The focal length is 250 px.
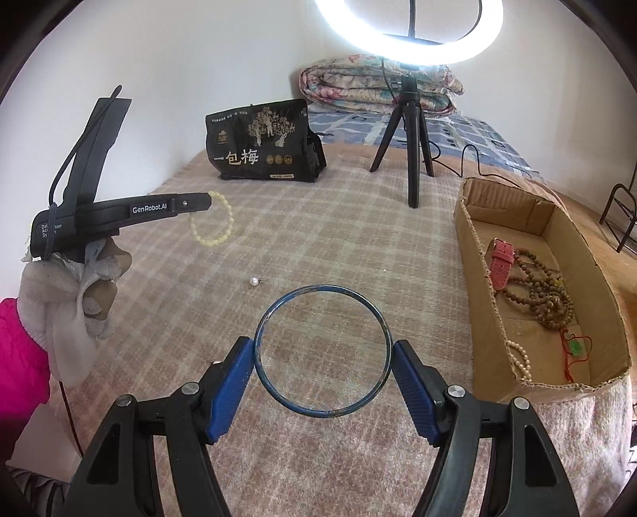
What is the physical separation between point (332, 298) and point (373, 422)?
0.383ft

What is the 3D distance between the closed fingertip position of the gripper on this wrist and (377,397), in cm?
7.3

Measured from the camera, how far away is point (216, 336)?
8.20 inches

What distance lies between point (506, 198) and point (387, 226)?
178 millimetres

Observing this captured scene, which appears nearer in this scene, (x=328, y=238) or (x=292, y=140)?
(x=328, y=238)

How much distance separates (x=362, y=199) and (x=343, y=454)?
1.048ft

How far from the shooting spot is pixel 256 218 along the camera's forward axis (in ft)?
1.102

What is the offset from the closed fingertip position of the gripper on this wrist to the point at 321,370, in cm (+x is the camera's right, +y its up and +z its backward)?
(0.0, -3.6, -5.1)

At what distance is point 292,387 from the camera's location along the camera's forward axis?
17.2 cm

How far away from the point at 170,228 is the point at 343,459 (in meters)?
0.403

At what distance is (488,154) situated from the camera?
1.804 feet

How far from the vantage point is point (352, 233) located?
292 millimetres

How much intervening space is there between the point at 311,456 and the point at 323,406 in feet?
0.128

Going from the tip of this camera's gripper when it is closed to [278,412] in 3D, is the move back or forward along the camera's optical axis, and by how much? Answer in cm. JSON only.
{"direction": "forward", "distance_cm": 2.9}

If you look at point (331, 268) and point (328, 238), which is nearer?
point (331, 268)

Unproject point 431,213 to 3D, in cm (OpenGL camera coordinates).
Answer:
(15.6, 8.8, -31.1)

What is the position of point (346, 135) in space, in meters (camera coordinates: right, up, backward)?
(0.077, 0.414, -0.632)

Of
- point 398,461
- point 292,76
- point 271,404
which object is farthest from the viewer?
point 292,76

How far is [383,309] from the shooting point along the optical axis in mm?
212

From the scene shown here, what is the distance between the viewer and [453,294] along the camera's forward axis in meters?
0.213

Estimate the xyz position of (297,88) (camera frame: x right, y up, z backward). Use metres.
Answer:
(-0.113, 0.957, -0.974)

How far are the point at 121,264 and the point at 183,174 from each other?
1.666 feet

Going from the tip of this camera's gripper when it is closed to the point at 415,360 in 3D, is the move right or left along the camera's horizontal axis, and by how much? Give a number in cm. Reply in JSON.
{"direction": "right", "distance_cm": 3.7}

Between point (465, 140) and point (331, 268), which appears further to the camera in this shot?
point (465, 140)

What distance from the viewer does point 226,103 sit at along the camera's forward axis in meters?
0.625

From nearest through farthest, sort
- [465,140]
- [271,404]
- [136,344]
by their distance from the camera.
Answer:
1. [271,404]
2. [136,344]
3. [465,140]

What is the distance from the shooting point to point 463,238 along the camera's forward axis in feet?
0.738
